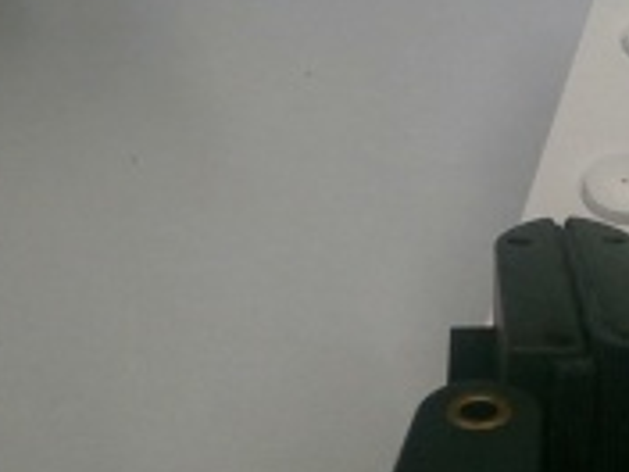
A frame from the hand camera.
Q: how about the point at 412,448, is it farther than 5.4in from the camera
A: No.
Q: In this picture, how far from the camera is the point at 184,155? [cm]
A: 20.6cm.
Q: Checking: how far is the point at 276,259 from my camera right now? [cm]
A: 18.2cm.
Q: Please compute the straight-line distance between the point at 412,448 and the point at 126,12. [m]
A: 0.207m.
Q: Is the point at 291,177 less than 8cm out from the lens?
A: No.
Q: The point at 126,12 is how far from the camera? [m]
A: 0.245m.
